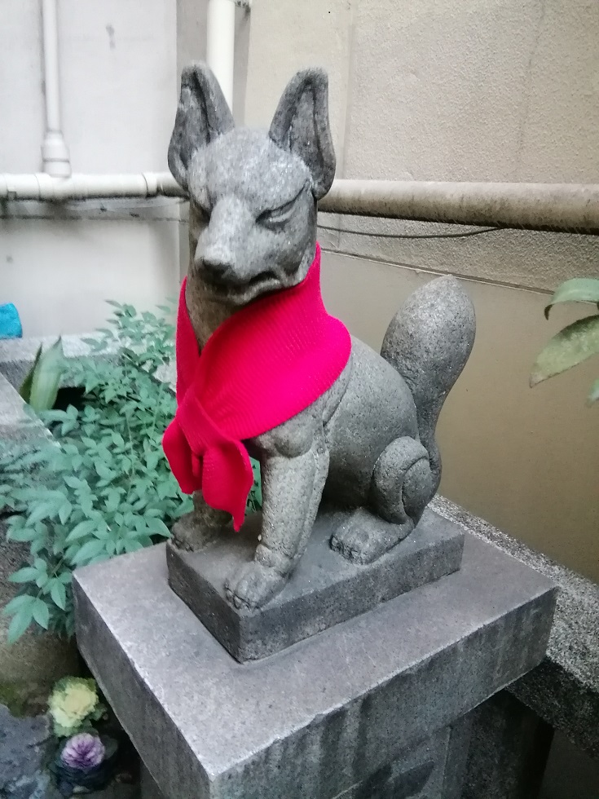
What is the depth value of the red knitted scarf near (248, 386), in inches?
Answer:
35.1 in.
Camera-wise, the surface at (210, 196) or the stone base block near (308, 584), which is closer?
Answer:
The surface at (210, 196).
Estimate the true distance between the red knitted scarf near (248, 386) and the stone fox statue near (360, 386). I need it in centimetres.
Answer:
Looks like 13.7 cm.
